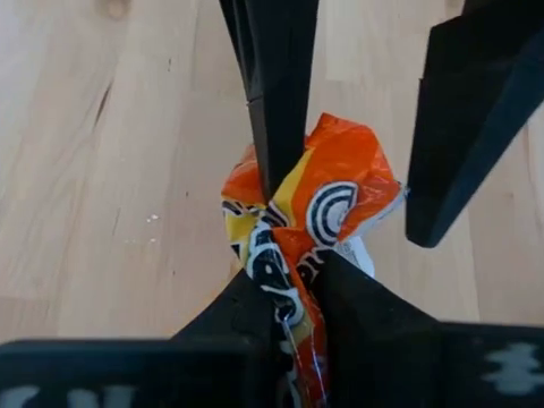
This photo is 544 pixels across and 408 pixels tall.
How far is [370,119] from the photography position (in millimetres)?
245

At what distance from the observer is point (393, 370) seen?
0.164 feet

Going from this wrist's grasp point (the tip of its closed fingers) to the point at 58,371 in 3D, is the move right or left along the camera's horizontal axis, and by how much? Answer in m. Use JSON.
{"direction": "left", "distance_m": 0.025}

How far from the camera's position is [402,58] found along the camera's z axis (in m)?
0.263

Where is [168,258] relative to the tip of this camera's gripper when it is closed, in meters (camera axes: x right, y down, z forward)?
(-0.060, 0.011, 0.089)

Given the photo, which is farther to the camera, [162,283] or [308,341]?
[162,283]

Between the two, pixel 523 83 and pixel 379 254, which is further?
pixel 379 254

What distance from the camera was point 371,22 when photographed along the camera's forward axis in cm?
26.9

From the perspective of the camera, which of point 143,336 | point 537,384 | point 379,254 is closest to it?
point 537,384

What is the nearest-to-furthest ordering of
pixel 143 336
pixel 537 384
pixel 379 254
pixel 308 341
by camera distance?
1. pixel 537 384
2. pixel 308 341
3. pixel 143 336
4. pixel 379 254

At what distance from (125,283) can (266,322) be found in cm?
15.0

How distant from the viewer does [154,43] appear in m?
0.238

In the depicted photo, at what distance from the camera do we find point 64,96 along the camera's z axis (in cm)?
21.8

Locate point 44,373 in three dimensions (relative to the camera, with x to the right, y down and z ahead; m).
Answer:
(-0.023, 0.017, 0.036)

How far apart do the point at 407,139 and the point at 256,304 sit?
20.7 cm

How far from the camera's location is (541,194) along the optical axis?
0.247 meters

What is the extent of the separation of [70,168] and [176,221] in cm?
6.9

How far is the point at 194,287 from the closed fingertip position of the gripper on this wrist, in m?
0.102

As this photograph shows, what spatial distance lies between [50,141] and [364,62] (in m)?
0.209

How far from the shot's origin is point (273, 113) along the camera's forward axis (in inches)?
3.38

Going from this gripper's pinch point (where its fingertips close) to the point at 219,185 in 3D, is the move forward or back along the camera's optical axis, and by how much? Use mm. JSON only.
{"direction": "forward", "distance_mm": 107}

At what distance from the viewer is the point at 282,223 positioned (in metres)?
0.088

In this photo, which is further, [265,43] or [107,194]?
[107,194]

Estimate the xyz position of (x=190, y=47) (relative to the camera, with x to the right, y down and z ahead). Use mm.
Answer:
(-54, -104, 242)

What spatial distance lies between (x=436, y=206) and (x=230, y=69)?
178 millimetres

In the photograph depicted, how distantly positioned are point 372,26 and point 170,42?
14.3 cm

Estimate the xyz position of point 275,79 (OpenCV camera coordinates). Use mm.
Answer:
(1, -28, 82)
